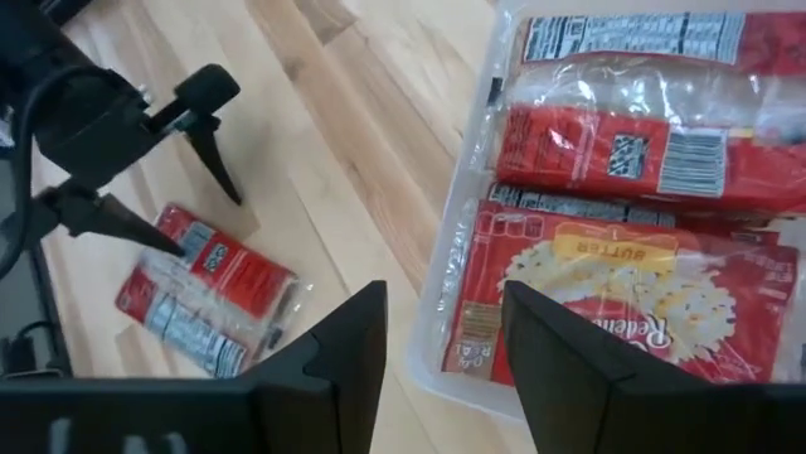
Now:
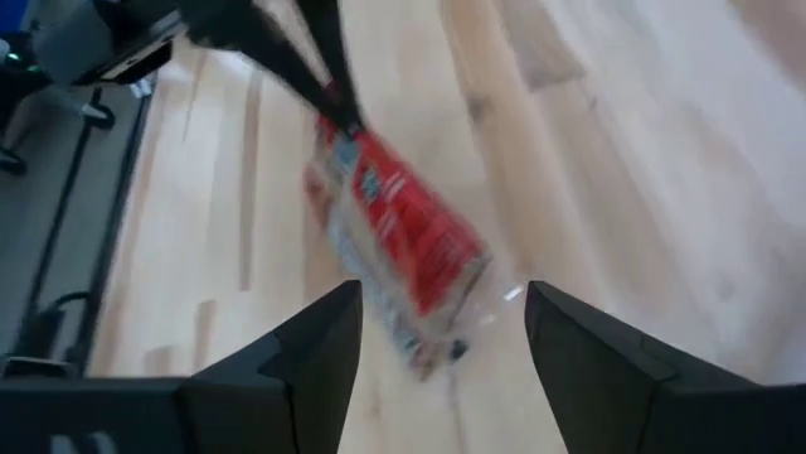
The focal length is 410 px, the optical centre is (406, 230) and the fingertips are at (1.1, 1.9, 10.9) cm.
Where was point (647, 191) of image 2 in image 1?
[410, 90]
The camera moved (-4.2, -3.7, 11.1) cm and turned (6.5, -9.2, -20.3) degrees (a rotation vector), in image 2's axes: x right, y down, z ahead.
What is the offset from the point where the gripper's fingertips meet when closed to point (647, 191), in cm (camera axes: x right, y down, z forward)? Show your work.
In image 1: (410, 90)
Lens distortion: small
Corrected for the turn = (410, 90) rotated by (-6.5, 9.2, 20.3) degrees = (514, 158)
Shift in x = 514 − 647 = -133 px
Pixels from centre = 514 − 406 = 108 px
Depth = (focal length × move right − pixels from centre × move ahead) / shift = (410 × (-4.2) − 108 × 11.1) / (-133) = (-1722 − 1198.8) / (-133) = -2920.8 / (-133) = 22.0 cm
Right of the camera ≈ 13.1 cm
Down from the camera ≈ -2.1 cm
From the fingertips = (right, down, depth) − fingertips = (13.1, -2.1, 22.0) − (1.1, 1.9, 10.9) = (12.0, -4.0, 11.1) cm
Is that point where the fingertips would close? no
